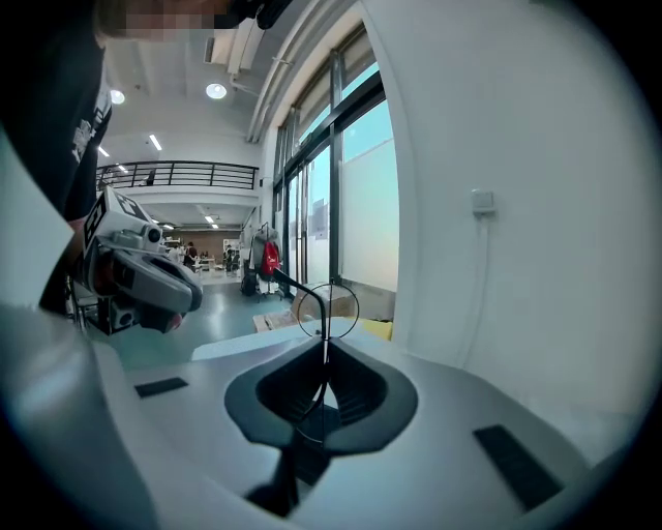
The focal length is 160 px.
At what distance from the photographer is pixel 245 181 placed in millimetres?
3568

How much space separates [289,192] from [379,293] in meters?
2.374

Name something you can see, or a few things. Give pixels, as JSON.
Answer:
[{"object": "thin wire-framed glasses", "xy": [330, 308]}]

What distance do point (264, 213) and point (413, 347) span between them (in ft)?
11.767

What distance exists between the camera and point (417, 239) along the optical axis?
63.3cm

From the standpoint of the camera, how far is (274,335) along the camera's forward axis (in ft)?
1.647

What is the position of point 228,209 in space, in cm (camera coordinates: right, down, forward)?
(-286.0, -144.7, 381.7)

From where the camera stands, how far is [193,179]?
2712mm

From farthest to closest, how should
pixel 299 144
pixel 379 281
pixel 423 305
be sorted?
pixel 299 144, pixel 379 281, pixel 423 305

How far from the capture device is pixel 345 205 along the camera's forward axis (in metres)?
1.508

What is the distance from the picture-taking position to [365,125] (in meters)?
1.192

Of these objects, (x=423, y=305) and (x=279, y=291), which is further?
(x=279, y=291)

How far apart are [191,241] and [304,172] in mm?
4354

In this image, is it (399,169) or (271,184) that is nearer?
(399,169)

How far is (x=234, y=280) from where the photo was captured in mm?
4000

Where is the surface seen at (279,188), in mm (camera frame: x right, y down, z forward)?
(-1068, -1541, 3073)

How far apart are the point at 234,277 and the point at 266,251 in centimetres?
238.1

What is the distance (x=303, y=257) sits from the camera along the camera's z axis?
7.344ft
